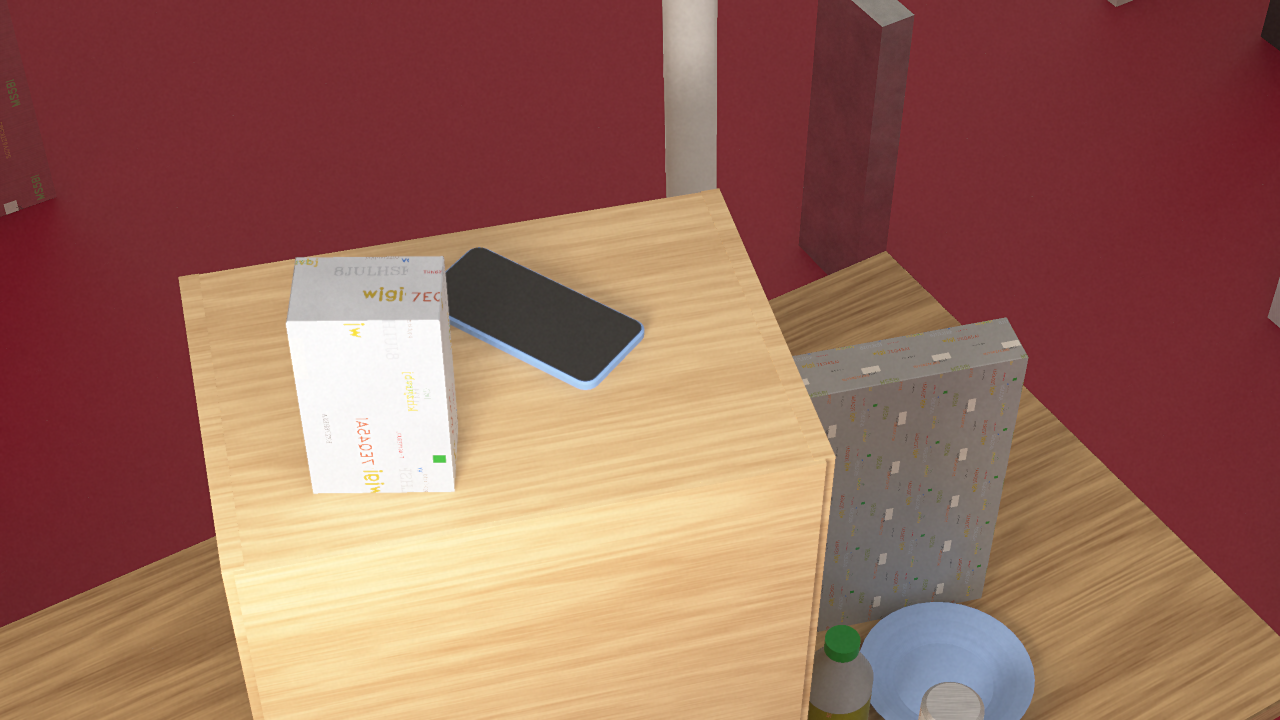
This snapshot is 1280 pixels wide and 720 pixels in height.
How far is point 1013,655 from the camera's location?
1.915m

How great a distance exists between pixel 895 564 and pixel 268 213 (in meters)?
2.055

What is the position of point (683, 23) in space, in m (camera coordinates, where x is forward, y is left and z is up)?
(1.804, -0.038, 0.293)

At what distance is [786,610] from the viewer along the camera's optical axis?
1.526 metres

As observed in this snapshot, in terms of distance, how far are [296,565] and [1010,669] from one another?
80.6 cm

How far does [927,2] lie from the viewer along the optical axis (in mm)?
4164

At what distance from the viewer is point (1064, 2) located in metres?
4.166

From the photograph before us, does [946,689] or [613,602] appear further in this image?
[946,689]

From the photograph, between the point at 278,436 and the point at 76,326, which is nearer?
the point at 278,436

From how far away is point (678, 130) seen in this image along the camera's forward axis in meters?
1.902

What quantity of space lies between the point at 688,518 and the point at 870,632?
21.86 inches

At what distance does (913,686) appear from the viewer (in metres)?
1.905

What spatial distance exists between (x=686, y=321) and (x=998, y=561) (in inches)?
24.86

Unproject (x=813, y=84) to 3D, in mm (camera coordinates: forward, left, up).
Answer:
(3387, -283, 450)

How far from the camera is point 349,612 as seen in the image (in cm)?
140.1

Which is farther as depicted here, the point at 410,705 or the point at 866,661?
the point at 866,661

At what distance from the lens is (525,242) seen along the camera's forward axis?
1.574 meters
